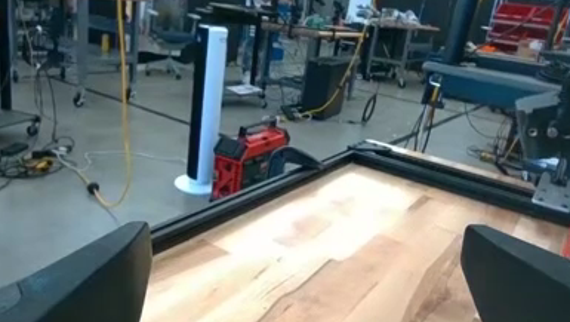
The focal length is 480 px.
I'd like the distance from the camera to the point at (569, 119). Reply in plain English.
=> The point at (569, 119) has a depth from the camera of 27.0 centimeters.
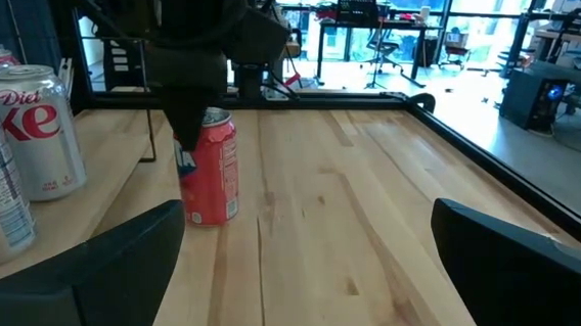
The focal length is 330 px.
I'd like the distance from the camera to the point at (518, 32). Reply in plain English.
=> The point at (518, 32) has a depth from the camera of 365.2 centimeters.
